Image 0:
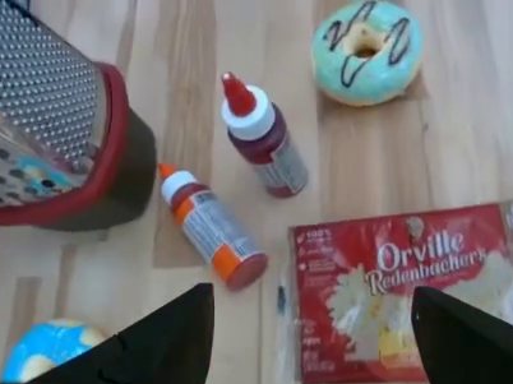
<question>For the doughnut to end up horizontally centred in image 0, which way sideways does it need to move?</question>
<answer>left</answer>
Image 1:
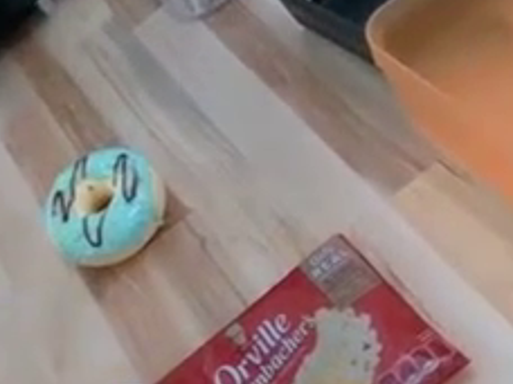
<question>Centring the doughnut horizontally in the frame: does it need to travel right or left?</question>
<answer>right</answer>
